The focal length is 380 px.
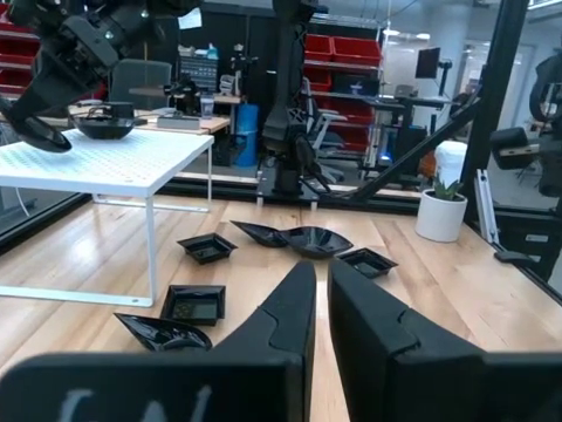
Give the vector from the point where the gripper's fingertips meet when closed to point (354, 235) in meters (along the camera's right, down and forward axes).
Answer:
(0.113, 0.021, 0.537)

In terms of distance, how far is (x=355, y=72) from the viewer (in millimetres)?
3413

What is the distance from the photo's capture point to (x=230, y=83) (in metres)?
3.36

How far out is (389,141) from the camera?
3.36 meters

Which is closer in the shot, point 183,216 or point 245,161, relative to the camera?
point 183,216

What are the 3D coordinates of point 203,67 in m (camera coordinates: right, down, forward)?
(-0.679, -1.249, 3.324)

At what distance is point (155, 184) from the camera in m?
0.37

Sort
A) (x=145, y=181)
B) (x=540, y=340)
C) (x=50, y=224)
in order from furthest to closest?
(x=50, y=224)
(x=540, y=340)
(x=145, y=181)

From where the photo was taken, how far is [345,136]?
11.304 feet

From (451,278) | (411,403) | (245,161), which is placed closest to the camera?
(411,403)

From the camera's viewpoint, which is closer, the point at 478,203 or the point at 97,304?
the point at 97,304

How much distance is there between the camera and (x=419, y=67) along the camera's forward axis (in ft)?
10.87

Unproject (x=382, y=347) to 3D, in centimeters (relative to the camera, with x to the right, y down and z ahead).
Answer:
(1.7, 2.3, 6.2)

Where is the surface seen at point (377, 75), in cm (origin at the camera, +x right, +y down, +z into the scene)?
(86.3, -120.8, 337.5)

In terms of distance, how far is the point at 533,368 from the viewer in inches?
1.33

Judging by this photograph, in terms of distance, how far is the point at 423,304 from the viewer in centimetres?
45.6

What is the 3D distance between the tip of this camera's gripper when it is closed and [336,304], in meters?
0.02

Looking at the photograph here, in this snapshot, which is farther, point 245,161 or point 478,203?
point 245,161

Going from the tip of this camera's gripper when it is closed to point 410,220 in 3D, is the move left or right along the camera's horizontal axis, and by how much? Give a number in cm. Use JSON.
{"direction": "right", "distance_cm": 24.0}

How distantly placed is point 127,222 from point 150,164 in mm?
223

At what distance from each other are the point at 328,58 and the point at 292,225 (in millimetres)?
3143

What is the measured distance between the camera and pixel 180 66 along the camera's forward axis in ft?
10.81

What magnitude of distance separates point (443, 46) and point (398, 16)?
481 mm

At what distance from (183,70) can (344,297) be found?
356.3 cm

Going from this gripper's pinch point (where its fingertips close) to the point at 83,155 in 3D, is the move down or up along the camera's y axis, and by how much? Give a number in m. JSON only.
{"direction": "up", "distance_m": 0.086}

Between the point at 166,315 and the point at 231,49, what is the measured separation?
349.6 cm

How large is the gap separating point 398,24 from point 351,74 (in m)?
0.62
